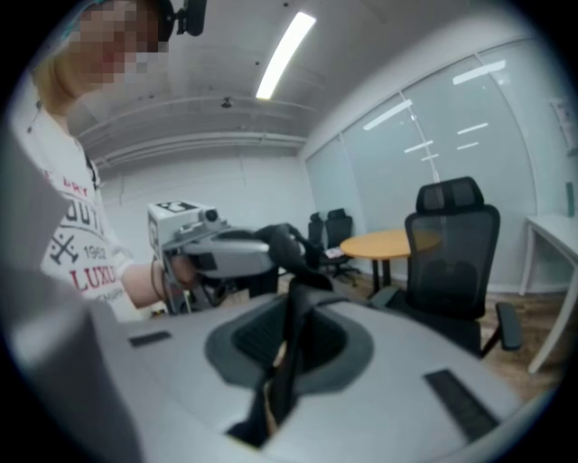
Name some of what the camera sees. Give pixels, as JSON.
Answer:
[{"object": "chair", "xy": [452, 257]}]

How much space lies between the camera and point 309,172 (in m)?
2.719

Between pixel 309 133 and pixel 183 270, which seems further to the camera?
pixel 309 133

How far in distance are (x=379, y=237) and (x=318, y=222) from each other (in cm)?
138.1

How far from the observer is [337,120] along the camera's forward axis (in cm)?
178.0

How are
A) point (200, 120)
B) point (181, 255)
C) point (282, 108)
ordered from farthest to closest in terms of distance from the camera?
point (282, 108)
point (200, 120)
point (181, 255)

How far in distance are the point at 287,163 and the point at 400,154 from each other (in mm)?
2130

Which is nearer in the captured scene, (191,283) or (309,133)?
(191,283)

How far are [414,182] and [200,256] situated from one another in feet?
6.039

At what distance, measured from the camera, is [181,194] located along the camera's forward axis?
191.6 cm

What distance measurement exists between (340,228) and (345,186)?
0.666 metres

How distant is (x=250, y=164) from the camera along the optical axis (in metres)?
2.453

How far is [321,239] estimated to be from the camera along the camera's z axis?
2.421 meters

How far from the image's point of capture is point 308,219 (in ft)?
9.284

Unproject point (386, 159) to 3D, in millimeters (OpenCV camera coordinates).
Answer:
(1163, -828, 1352)

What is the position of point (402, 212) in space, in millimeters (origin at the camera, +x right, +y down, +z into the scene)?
(1315, -175, 1345)

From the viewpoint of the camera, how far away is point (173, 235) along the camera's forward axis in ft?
0.436

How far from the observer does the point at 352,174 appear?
1844 mm
